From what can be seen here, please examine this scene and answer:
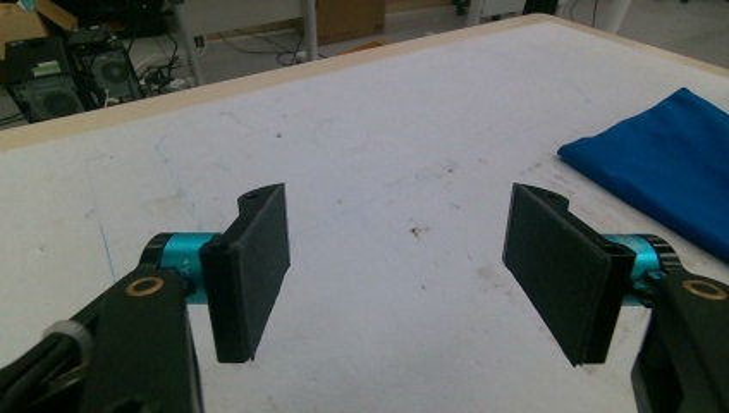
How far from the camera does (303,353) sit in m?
0.19

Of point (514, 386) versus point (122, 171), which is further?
point (122, 171)

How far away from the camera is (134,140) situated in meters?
0.32

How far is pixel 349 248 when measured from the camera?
0.24 metres

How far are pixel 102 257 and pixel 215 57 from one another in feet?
7.09

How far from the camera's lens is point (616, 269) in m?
0.07

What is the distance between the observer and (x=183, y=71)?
1.80m

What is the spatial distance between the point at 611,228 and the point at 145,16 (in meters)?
2.52

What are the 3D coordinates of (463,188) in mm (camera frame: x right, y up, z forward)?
(74, 14, 282)

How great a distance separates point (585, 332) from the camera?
0.246 ft

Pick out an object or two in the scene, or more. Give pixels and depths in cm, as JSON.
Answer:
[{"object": "cloth", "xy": [671, 162], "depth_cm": 30.8}]

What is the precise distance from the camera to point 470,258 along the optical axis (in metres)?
0.23

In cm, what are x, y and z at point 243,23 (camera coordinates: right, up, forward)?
(-54.4, 82.2, 166.4)

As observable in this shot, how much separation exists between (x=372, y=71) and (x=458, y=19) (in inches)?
104.55

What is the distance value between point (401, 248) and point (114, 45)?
1.58m

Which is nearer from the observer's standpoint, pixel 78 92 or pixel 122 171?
pixel 122 171

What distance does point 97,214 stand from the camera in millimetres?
252

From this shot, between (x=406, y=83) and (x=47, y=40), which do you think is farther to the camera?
(x=47, y=40)
